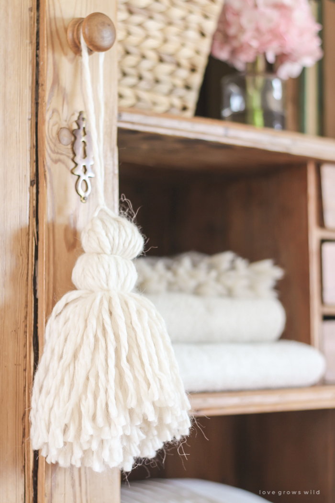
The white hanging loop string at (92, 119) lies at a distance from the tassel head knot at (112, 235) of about 0.105 meters.
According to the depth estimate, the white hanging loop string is 0.573 meters from the camera.
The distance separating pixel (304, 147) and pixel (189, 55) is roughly 0.169 meters.
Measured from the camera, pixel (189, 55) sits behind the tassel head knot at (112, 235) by 0.198 meters.
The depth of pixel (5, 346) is 0.568 meters.
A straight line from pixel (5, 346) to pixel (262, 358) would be 0.287 meters long.
